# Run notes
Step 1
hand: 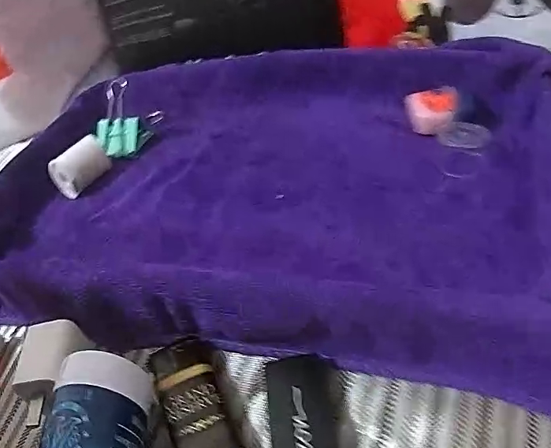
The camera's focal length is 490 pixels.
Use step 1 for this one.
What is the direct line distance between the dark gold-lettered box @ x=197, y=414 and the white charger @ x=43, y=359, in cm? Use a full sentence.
As the crow flies, the dark gold-lettered box @ x=197, y=414 to the white charger @ x=43, y=359 is 6.8 centimeters.
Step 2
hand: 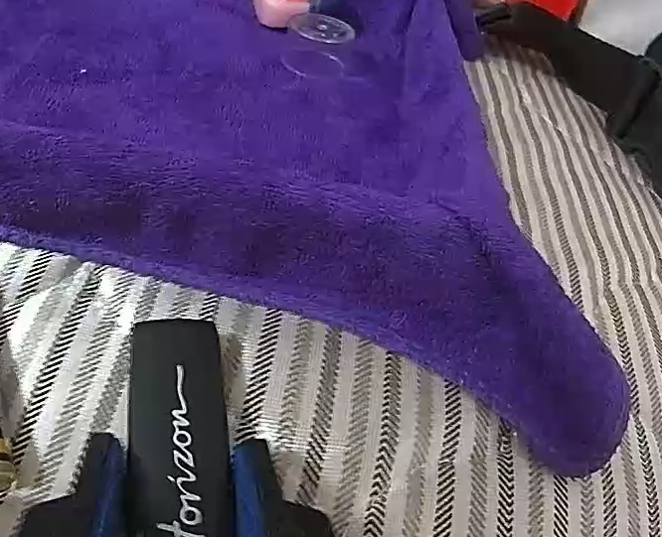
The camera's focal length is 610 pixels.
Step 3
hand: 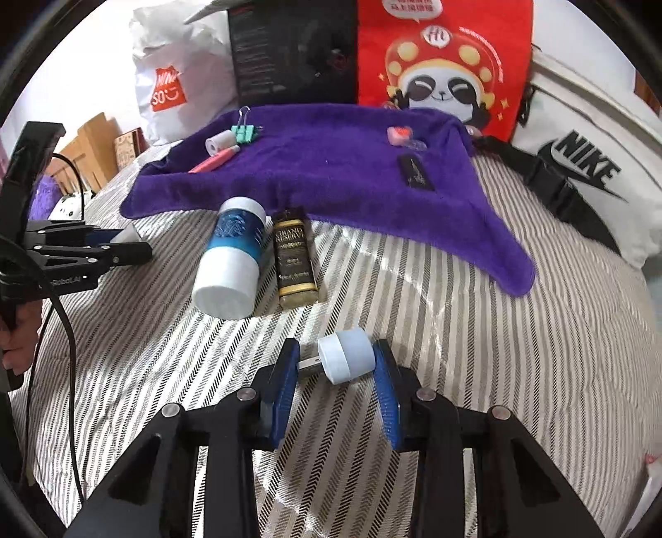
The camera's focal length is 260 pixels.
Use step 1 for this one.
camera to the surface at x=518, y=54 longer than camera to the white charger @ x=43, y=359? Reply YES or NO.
YES.
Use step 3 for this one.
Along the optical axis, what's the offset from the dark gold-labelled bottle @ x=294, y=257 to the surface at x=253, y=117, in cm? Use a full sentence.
With the dark gold-labelled bottle @ x=294, y=257 set to zero depth, the surface at x=253, y=117 sits at 15.5 centimeters.
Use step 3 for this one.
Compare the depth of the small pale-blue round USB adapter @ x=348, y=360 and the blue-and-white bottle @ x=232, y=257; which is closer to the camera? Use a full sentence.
In the depth comparison of the small pale-blue round USB adapter @ x=348, y=360 and the blue-and-white bottle @ x=232, y=257, the closer one is the small pale-blue round USB adapter.
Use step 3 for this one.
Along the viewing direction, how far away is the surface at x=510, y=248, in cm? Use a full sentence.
Looking through the camera, the surface at x=510, y=248 is about 13.4 centimeters away.
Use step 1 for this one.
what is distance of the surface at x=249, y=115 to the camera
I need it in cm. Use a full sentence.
The image puts the surface at x=249, y=115 at a depth of 32.0 centimeters.
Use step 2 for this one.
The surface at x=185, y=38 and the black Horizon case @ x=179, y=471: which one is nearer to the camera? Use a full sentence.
For the surface at x=185, y=38 versus the black Horizon case @ x=179, y=471, closer to the camera is the black Horizon case @ x=179, y=471.
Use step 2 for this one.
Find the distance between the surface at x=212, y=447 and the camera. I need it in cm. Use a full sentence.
From the lens, the surface at x=212, y=447 is about 11.5 centimeters away.
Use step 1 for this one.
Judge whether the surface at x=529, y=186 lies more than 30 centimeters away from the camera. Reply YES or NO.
NO.
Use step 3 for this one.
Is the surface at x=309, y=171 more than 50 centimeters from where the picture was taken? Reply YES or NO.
NO.
